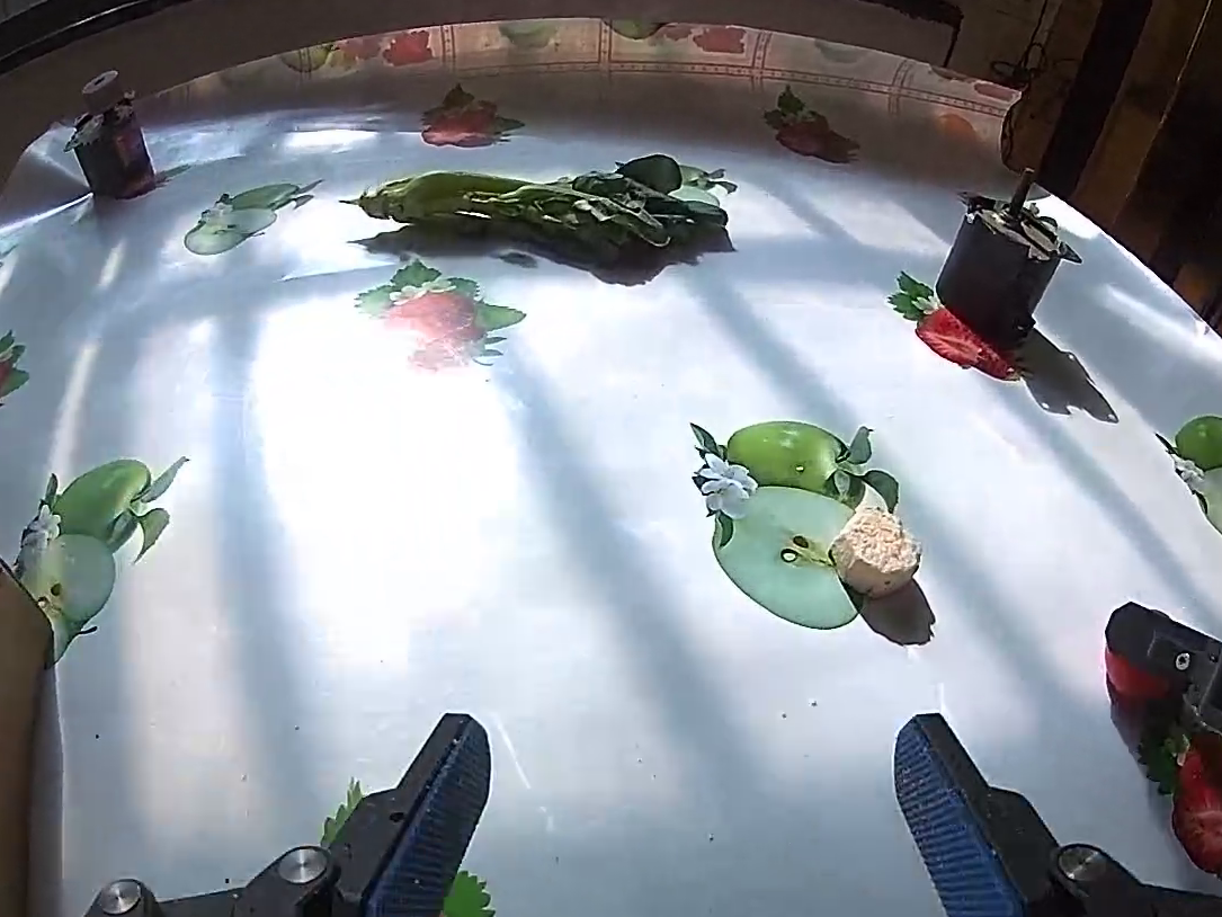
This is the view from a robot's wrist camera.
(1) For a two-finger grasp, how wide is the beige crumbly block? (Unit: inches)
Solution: Approx. 1.1 in.
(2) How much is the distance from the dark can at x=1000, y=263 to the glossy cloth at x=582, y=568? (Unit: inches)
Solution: Approx. 10.4 in.
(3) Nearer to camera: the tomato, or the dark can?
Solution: The tomato.
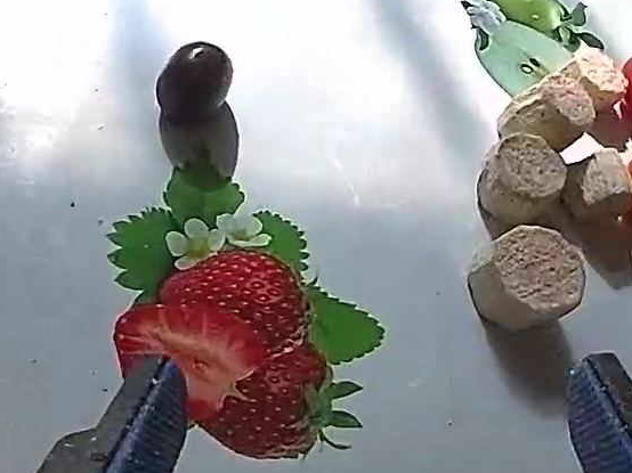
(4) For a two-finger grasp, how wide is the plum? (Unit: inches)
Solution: Approx. 1.0 in.
